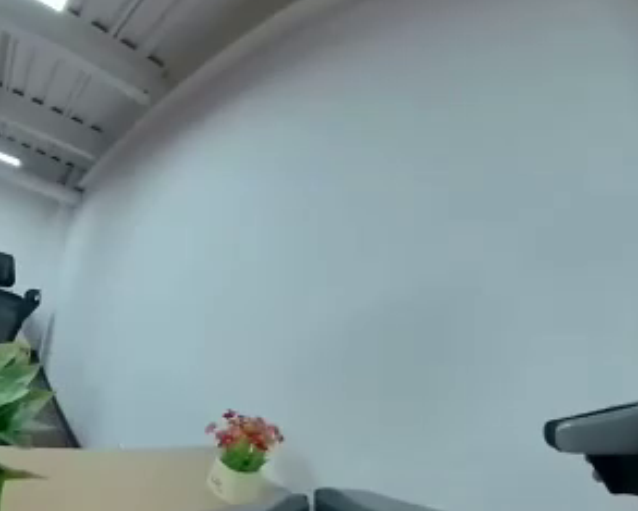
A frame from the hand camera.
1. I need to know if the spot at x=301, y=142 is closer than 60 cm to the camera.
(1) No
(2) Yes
1
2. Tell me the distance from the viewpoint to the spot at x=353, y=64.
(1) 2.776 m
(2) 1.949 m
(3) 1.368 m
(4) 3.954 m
3
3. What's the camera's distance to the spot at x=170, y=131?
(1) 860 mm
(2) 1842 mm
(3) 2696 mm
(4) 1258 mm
3
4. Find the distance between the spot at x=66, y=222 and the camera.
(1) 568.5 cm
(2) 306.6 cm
1
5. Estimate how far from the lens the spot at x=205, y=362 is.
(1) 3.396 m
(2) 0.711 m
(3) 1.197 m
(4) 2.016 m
3
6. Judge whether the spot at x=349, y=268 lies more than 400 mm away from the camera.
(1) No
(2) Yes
2
